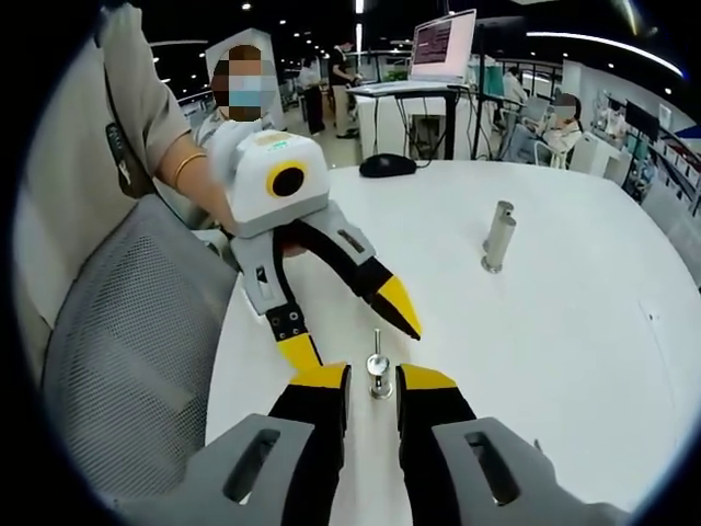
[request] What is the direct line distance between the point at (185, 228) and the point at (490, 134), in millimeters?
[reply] 2268 mm
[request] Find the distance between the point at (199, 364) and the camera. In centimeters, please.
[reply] 20.4 cm
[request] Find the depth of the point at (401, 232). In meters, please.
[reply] 0.295 m
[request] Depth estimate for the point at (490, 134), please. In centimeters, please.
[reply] 162.7 cm
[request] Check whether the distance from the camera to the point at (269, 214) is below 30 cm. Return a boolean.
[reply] true
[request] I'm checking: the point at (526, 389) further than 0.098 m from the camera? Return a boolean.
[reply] true
